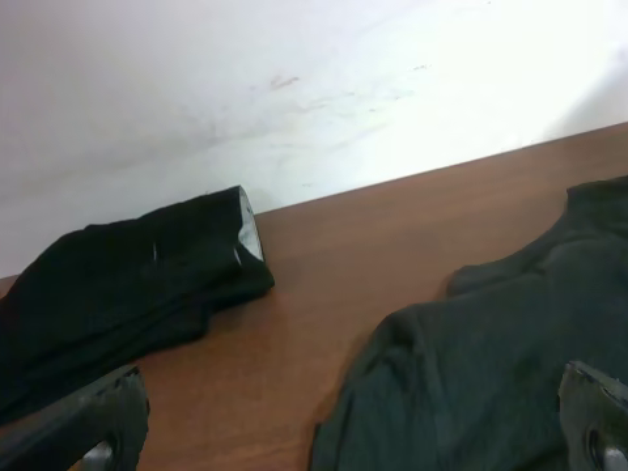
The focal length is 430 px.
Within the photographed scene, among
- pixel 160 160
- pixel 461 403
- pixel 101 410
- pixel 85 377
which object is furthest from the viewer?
pixel 160 160

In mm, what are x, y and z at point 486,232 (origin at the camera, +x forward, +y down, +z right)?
(435, -3, 183)

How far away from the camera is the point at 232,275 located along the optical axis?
1.404 ft

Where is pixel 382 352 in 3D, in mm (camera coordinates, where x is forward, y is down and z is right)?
(306, 85, 50)

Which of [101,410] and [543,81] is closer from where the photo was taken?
[101,410]

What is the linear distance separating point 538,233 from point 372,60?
30.3cm

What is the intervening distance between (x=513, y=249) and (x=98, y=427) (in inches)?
15.49

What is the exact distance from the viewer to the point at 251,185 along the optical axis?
63.0 cm

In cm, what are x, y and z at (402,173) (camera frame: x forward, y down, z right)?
(61.7, -9.1, 13.1)

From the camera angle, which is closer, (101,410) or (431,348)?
(101,410)

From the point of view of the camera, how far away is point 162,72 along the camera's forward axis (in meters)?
0.560

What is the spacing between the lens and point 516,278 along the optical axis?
1.160 feet

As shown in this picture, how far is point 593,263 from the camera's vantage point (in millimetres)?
343

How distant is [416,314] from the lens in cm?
31.7

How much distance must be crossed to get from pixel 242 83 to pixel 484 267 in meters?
0.384

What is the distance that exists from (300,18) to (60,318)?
1.387ft

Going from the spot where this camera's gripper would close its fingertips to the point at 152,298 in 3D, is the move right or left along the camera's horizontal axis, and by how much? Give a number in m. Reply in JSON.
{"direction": "left", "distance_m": 0.158}

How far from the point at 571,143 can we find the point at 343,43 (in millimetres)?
341

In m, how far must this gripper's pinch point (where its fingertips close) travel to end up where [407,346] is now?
0.216

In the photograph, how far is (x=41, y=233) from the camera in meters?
0.671

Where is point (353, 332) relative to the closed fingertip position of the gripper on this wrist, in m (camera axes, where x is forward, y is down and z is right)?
(0.270, 0.050, 0.026)

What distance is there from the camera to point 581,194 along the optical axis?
0.442 m

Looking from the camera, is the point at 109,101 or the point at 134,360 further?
the point at 109,101

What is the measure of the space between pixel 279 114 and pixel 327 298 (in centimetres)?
28.4

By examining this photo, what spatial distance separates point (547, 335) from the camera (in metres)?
0.296

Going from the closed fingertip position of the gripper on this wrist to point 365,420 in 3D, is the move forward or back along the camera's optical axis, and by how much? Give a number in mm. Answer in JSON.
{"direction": "forward", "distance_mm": 169}

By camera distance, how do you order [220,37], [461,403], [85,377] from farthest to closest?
[220,37]
[85,377]
[461,403]
